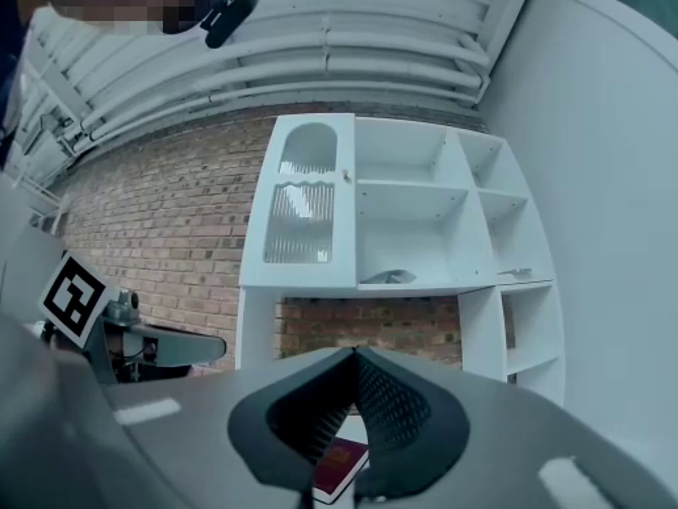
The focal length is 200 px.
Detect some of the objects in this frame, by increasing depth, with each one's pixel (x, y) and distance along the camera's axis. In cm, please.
- white cabinet: [344, 205]; 54.1 cm
- gray object: [392, 276]; 59.2 cm

